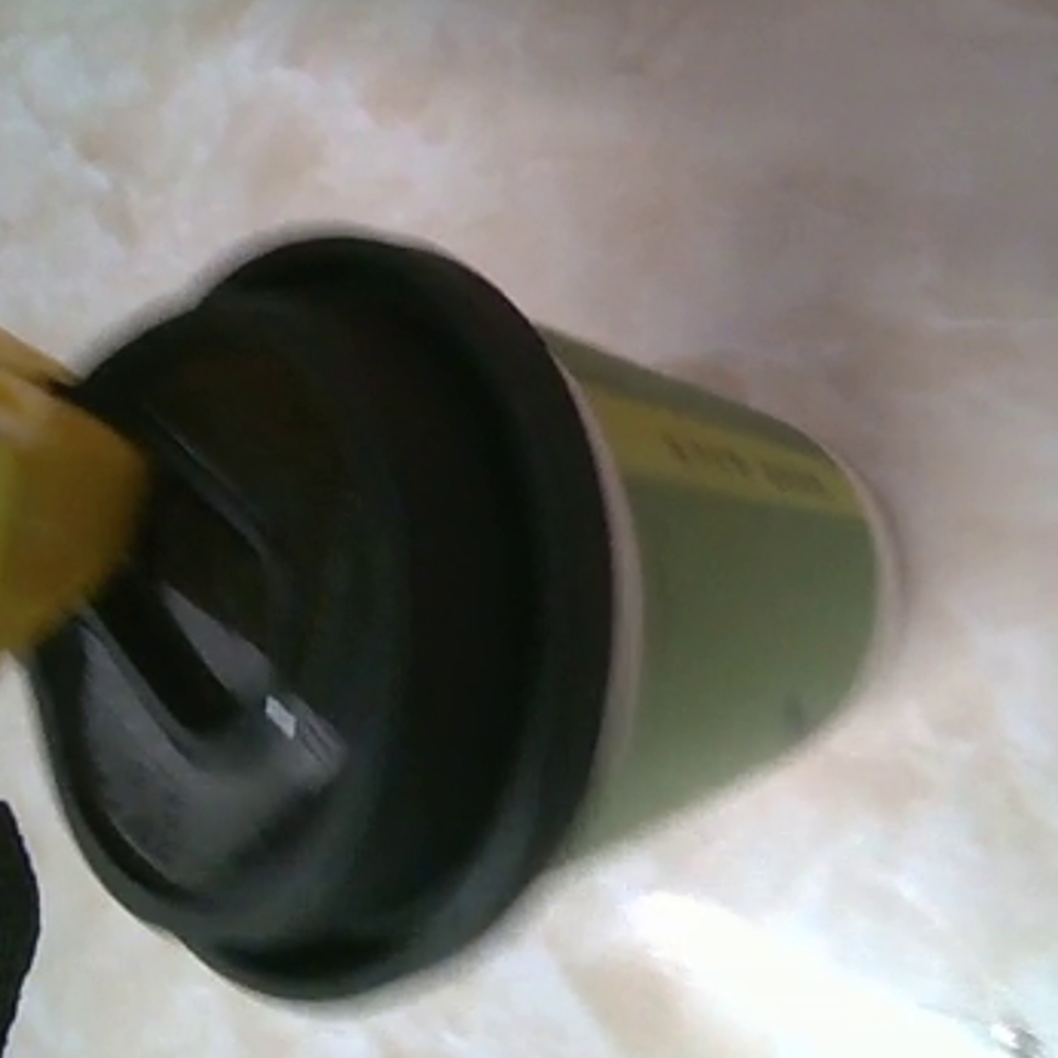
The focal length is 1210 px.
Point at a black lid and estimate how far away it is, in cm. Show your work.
Pixel: (319, 717)
Edge pixels: (269, 993), (389, 247)
Apparent span = √((389 - 269)² + (993 - 247)²) = 756 px
Actual span ≈ 8.3 cm
Depth = focal length × actual span / apparent span = 1210 × 8.3 / 756 = 13.3 cm
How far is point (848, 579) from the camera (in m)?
0.194
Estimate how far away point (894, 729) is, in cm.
21.2
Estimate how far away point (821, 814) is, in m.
0.218
